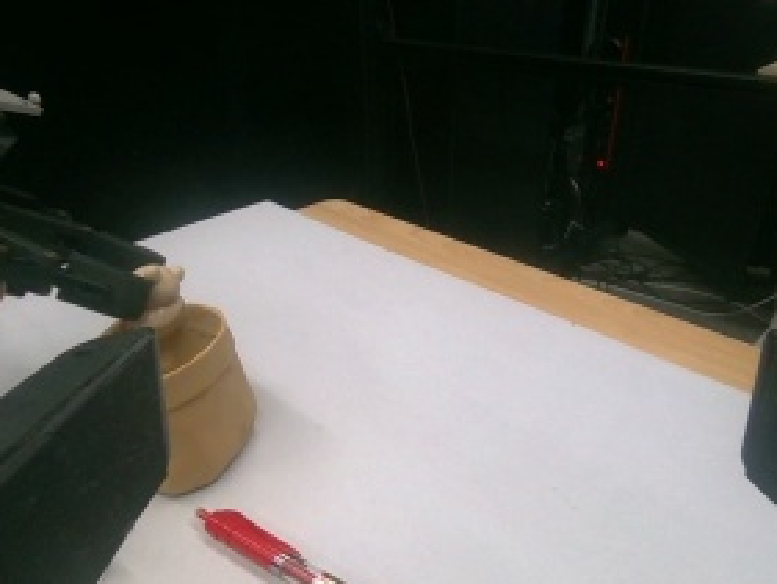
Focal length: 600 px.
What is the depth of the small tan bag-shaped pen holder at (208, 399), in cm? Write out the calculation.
Actual size ~ 9.3 cm
Edge pixels: (206, 308), (209, 482)
Apparent size = sqrt((209 - 206)**2 + (482 - 308)**2) = 174 px
Depth = focal length * actual size / apparent size = 600 * 9.3 / 174 = 32.1 cm
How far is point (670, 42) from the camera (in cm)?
182.7
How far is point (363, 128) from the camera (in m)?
1.508
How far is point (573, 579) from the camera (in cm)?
27.1
